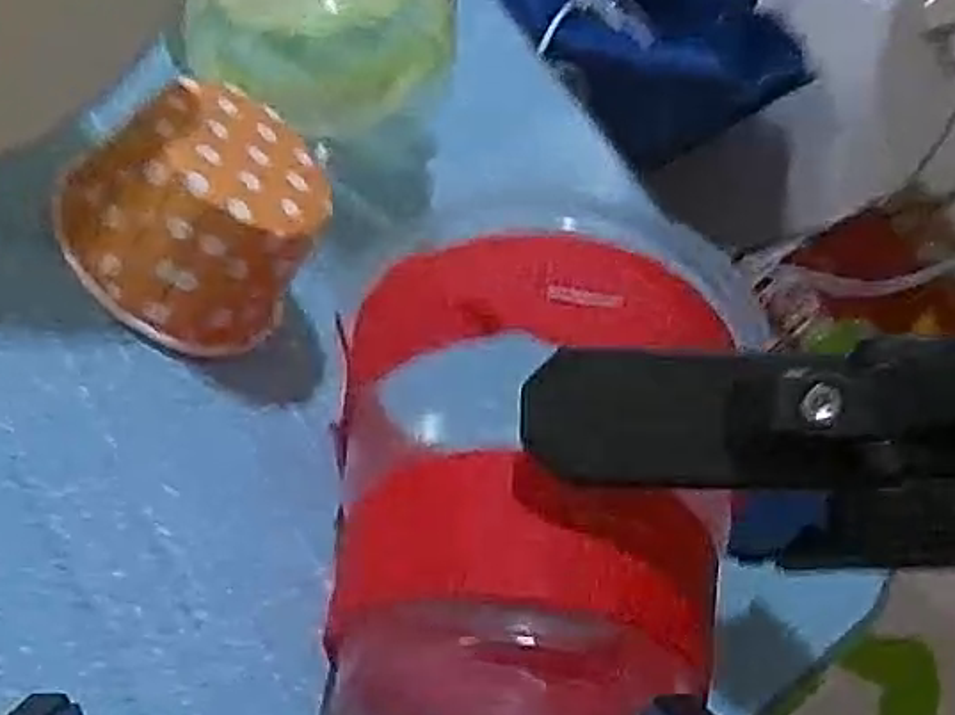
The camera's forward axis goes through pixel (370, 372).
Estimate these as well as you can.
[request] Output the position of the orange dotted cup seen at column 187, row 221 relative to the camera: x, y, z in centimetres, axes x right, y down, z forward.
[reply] (-2.9, -3.5, 22.0)
